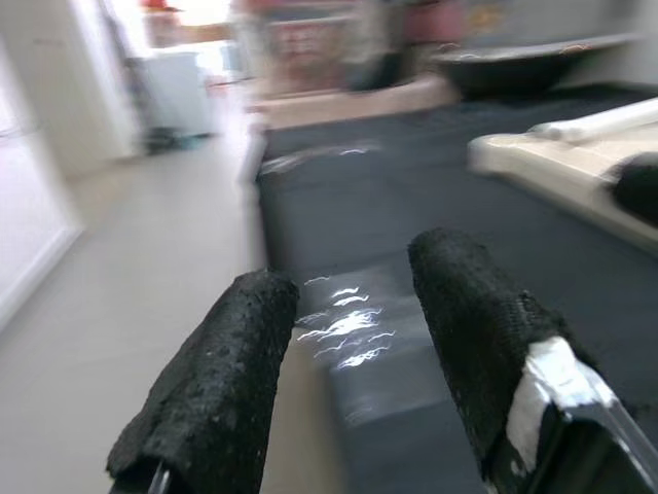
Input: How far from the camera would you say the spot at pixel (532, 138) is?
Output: 20.6 in or so.
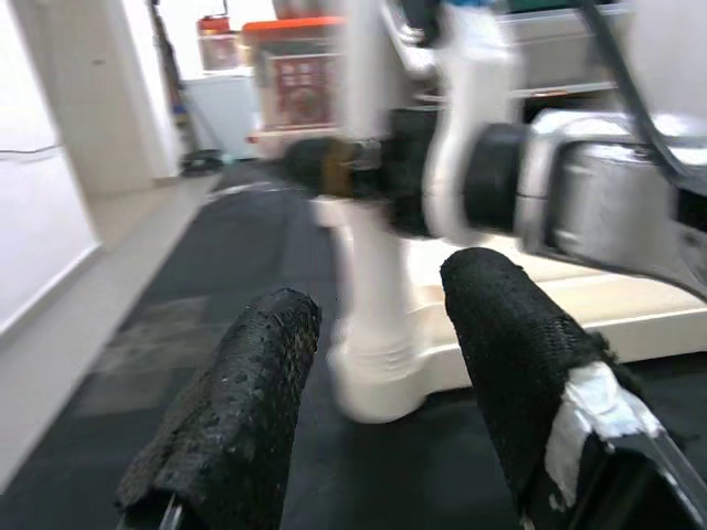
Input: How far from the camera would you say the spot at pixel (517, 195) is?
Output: 6.4 in or so.
